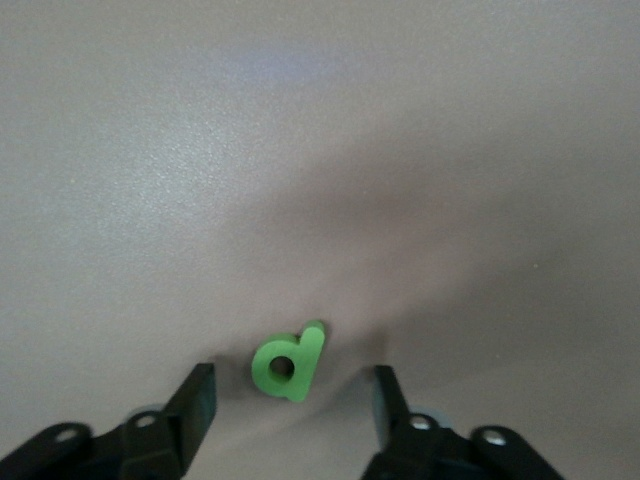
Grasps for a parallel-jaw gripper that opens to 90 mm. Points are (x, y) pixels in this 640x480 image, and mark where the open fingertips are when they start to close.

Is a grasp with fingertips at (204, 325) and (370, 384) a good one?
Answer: Yes

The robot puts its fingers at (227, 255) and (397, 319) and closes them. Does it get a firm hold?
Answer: No

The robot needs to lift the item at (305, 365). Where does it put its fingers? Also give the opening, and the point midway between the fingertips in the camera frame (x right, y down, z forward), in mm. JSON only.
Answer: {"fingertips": [[231, 336], [343, 368]], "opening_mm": 46, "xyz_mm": [-14, 45, 155]}

